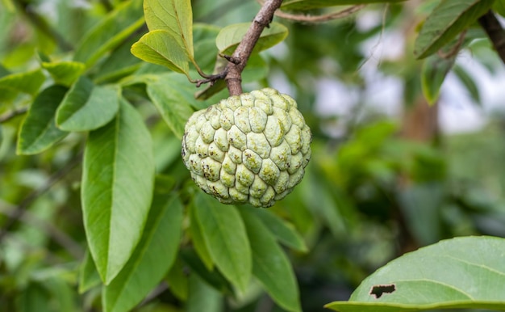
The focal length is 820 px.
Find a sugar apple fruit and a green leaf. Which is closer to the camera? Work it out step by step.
Sugar apple fruit: pixel (248, 148), depth: about 45.3 cm
Green leaf: pixel (116, 189), depth: about 52.8 cm
Compare the depths: 45.3 < 52.8
Answer: sugar apple fruit
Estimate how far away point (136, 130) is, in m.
0.55
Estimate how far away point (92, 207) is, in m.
0.52
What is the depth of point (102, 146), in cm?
54.5
